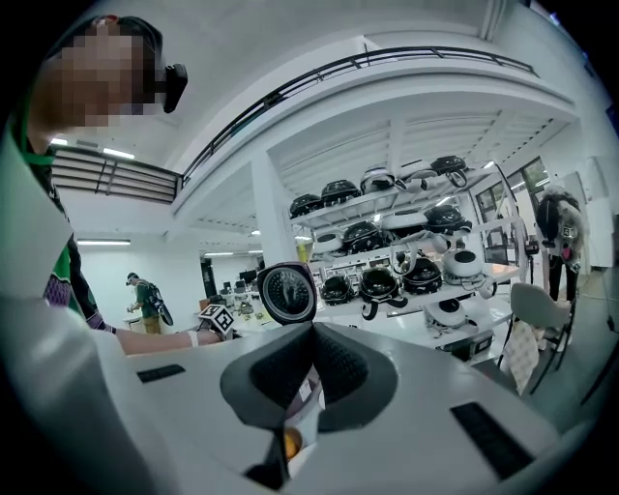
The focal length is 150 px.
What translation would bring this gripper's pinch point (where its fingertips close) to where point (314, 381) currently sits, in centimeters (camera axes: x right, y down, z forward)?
(1.4, 36.2, 27.3)

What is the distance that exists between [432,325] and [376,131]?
229.9cm

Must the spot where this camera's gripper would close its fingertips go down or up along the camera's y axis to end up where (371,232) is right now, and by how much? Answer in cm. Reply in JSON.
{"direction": "up", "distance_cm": 20.7}

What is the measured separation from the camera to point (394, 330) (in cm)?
125.6

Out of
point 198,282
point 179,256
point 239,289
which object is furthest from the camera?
point 239,289

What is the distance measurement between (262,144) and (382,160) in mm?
1994

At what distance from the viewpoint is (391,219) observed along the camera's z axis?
3.363 ft

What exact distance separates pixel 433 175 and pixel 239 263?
6.867 metres

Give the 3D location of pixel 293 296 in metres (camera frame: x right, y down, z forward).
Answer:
(-0.080, 0.184, 0.593)

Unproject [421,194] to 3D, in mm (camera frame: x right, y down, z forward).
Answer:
(1094, -581, 1222)

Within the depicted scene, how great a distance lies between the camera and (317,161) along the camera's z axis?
2019 millimetres

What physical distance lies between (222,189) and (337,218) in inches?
63.03

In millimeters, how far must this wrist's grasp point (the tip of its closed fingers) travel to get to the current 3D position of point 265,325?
1947

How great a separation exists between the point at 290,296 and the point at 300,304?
52 millimetres

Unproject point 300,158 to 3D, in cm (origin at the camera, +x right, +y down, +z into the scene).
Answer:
(-17.4, -133.1, 185.0)

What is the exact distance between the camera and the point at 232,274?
19.268ft

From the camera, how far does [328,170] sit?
2.310m

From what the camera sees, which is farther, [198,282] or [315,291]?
[198,282]

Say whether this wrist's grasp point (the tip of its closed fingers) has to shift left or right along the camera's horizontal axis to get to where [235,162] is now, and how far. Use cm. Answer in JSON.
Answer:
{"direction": "left", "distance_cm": 91.1}

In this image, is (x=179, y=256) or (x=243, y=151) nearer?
(x=243, y=151)

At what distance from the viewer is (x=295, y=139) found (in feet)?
4.039

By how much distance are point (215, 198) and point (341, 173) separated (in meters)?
2.183

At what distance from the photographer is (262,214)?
1283 millimetres

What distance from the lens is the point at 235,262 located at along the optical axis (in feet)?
19.782

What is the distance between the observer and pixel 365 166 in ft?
7.636

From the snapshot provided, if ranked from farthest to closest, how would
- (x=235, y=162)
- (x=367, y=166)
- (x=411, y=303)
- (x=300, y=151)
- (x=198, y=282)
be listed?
(x=198, y=282), (x=367, y=166), (x=300, y=151), (x=235, y=162), (x=411, y=303)

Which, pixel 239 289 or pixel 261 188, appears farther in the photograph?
pixel 239 289
